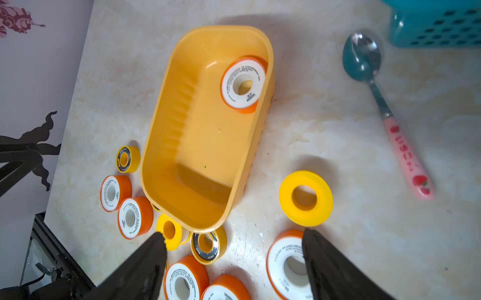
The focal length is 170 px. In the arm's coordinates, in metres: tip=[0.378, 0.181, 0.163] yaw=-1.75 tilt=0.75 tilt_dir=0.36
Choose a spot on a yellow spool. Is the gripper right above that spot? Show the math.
Yellow spool: at (309, 216)
Going straight down, the gripper lands at: (280, 206)
Offset right in the picture ≈ 0.032 m
Offset up in the picture ≈ -0.008 m
Picture right, in the arm's axes = (cos(yaw), sin(yaw)) = (cos(-1.75), sin(-1.75)) = (-0.178, -0.984)
Picture up, in the arm's axes = (-sin(yaw), cos(yaw)) = (0.984, -0.178)
Move = offset right · picture right + offset up · picture up = 0.032 · (-0.178, -0.984) + (-0.008) · (0.984, -0.178) = (-0.014, -0.030) m
Goal = tip + move = (0.378, 0.181) + (-0.014, -0.030) = (0.364, 0.151) m
Length of the move = √((-0.014)² + (-0.030)²) = 0.033 m
Lined up (within 0.02 m)? 0.033 ≥ 0.02, so no
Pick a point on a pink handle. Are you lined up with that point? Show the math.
Pink handle: at (419, 182)
Going straight down, the gripper lands at: (280, 206)
Offset right in the picture ≈ 0.132 m
Offset up in the picture ≈ 0.028 m
Picture right, in the arm's axes = (cos(yaw), sin(yaw)) = (cos(-1.75), sin(-1.75)) = (-0.178, -0.984)
Picture up, in the arm's axes = (-sin(yaw), cos(yaw)) = (0.984, -0.178)
Move = offset right · picture right + offset up · picture up = 0.132 · (-0.178, -0.984) + 0.028 · (0.984, -0.178) = (0.004, -0.135) m
Goal = tip + move = (0.378, 0.181) + (0.004, -0.135) = (0.382, 0.046) m
Length of the move = √(0.004² + (-0.135)²) = 0.135 m
Lined up (within 0.02 m)? 0.135 ≥ 0.02, so no
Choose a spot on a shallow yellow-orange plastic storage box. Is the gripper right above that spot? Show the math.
Shallow yellow-orange plastic storage box: at (203, 140)
Going straight down, the gripper lands at: (280, 206)
Offset right in the picture ≈ -0.136 m
Offset up in the picture ≈ 0.091 m
Picture right, in the arm's axes = (cos(yaw), sin(yaw)) = (cos(-1.75), sin(-1.75)) = (-0.178, -0.984)
Picture up, in the arm's axes = (-sin(yaw), cos(yaw)) = (0.984, -0.178)
Move = offset right · picture right + offset up · picture up = -0.136 · (-0.178, -0.984) + 0.091 · (0.984, -0.178) = (0.114, 0.118) m
Goal = tip + move = (0.378, 0.181) + (0.114, 0.118) = (0.492, 0.299) m
Length of the move = √(0.114² + 0.118²) = 0.164 m
Lined up (within 0.02 m)? 0.164 ≥ 0.02, so no
